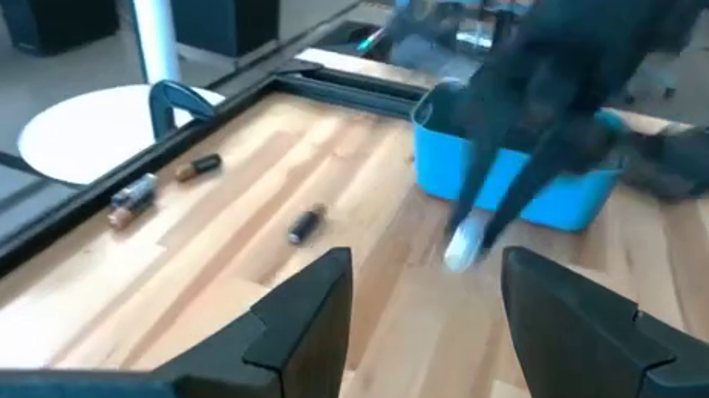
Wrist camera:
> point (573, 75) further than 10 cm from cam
Yes
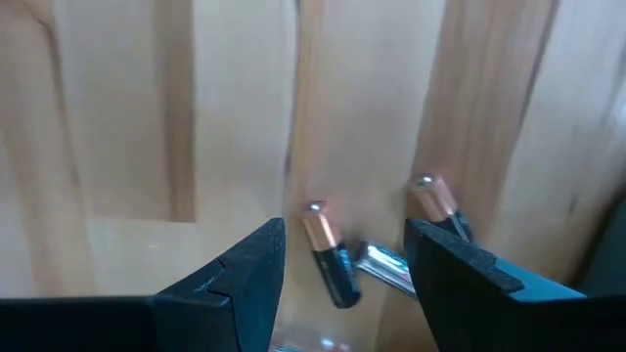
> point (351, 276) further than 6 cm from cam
Yes
